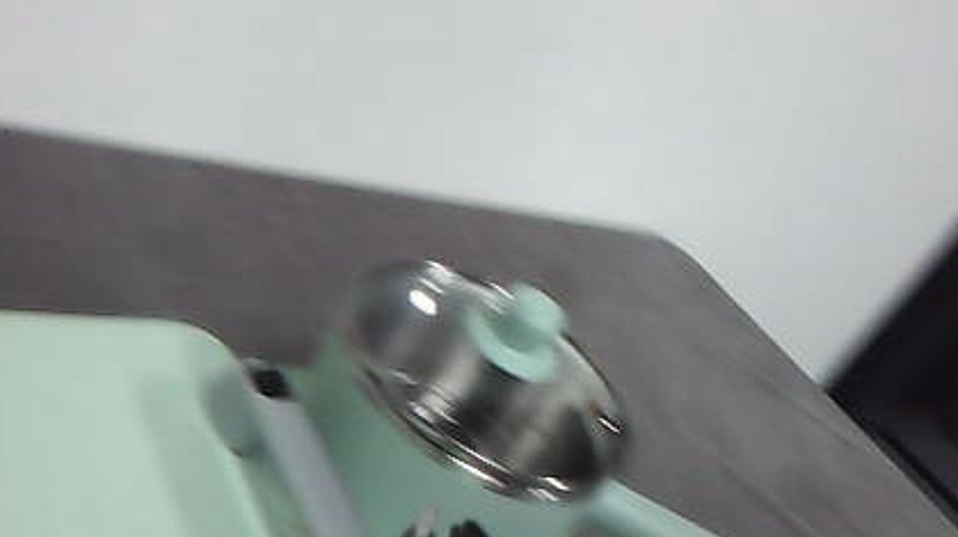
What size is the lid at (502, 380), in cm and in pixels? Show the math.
True size ≈ 15.1 cm
Edges: (357, 284), (618, 458)
Size in pixels = sqrt((618 - 357)^2 + (458 - 284)^2) = 314 px
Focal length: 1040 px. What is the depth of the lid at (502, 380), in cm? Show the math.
Distance = focal length * true size / size in pixels = 1040 * 15.1 / 314 = 50.0 cm
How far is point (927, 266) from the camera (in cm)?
161.5
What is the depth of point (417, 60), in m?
0.890
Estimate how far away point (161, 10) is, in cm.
74.7
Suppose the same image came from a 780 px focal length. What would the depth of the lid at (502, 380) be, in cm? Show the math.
Distance = focal length * true size / size in pixels = 780 * 15.1 / 314 = 37.5 cm
